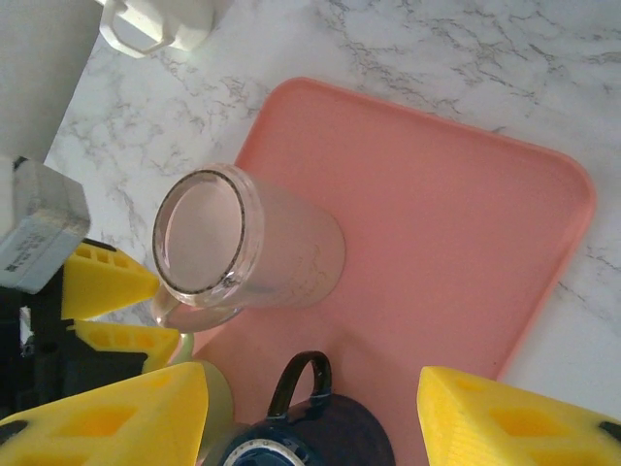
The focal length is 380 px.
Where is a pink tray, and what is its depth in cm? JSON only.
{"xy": [464, 220], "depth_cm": 25.8}
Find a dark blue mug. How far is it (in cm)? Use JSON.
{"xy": [328, 429], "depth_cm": 22.6}
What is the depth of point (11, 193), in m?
0.14
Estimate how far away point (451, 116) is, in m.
0.28
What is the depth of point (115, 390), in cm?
7.5
